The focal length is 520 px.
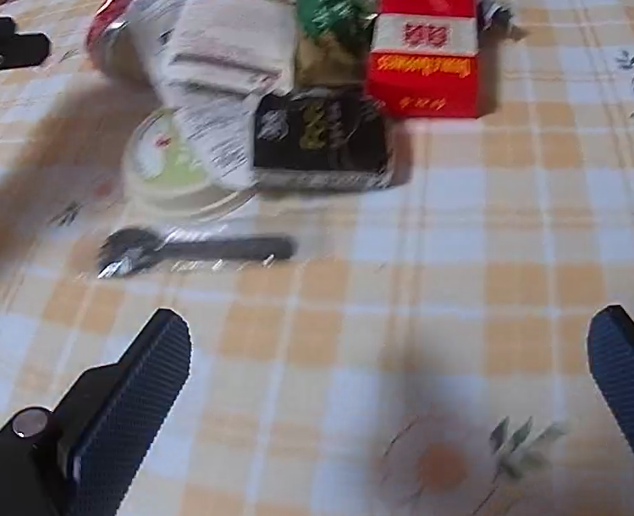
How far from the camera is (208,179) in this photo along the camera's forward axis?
0.807 feet

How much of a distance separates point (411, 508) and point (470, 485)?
0.070ft

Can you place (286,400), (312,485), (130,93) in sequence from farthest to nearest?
(130,93)
(286,400)
(312,485)

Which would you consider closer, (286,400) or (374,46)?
(286,400)

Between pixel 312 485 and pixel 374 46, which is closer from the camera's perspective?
pixel 312 485

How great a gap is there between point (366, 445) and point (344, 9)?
0.718 ft

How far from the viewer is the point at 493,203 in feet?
0.74

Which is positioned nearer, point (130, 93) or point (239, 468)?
point (239, 468)

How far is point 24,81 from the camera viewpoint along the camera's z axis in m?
0.40

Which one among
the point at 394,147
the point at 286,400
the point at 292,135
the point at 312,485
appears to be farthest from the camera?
the point at 394,147

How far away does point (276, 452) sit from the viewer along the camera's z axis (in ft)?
0.61

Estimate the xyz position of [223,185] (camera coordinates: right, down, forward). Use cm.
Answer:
(-4.5, -3.3, 24.6)

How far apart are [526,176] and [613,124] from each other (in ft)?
0.21

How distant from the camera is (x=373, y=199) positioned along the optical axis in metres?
0.24

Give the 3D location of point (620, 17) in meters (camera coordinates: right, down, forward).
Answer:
(0.203, -0.158, 0.281)

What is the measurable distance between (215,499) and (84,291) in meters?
0.13

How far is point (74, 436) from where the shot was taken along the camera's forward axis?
0.08 meters

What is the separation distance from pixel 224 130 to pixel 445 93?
0.11 metres

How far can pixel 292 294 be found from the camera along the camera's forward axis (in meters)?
0.22

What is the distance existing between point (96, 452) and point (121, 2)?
354 millimetres

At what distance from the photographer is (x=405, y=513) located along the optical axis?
16.2cm

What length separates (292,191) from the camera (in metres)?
0.25

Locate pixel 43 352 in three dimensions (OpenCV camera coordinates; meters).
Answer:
(-0.136, 0.051, 0.231)
